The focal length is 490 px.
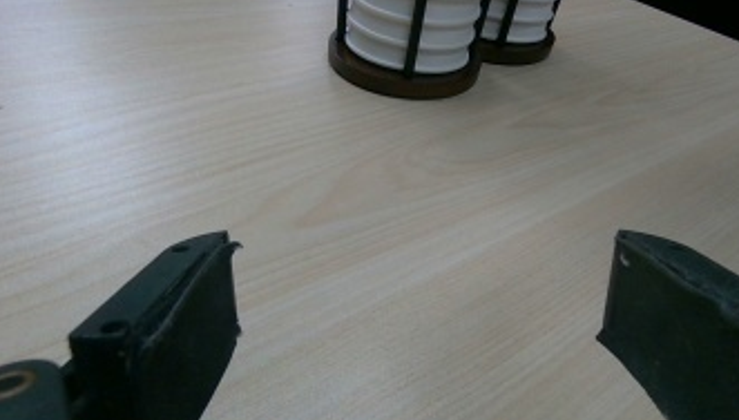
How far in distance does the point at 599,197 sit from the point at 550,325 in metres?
0.099

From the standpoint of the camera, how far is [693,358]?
2.86 inches

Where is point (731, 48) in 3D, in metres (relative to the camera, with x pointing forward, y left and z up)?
(0.465, -0.355, 0.159)

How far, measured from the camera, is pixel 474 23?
0.310 metres

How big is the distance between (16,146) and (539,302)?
245 mm

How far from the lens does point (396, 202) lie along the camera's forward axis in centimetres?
23.0

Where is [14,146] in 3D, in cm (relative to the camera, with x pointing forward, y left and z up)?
(23.0, 16.5, 3.0)

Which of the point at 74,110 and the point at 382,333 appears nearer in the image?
the point at 382,333

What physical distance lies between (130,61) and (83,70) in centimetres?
2.7

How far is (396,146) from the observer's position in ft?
0.873

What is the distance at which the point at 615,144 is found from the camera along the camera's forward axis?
0.295 m

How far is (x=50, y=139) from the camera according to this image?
0.237 m

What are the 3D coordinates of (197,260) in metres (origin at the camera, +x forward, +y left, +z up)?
(0.085, 0.030, -0.009)

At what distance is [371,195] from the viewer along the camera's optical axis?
0.232m

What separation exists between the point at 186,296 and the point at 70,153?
19.4 cm

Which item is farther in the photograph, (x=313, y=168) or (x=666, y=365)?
(x=313, y=168)

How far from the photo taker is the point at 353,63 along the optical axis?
30.7 cm

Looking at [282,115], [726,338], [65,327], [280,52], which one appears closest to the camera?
[726,338]

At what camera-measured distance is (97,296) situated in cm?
17.3

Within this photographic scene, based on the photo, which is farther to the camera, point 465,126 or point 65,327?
point 465,126

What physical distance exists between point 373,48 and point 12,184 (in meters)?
0.200

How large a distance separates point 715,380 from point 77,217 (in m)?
0.216

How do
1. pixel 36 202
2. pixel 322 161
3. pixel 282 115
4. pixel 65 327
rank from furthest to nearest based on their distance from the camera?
1. pixel 282 115
2. pixel 322 161
3. pixel 36 202
4. pixel 65 327
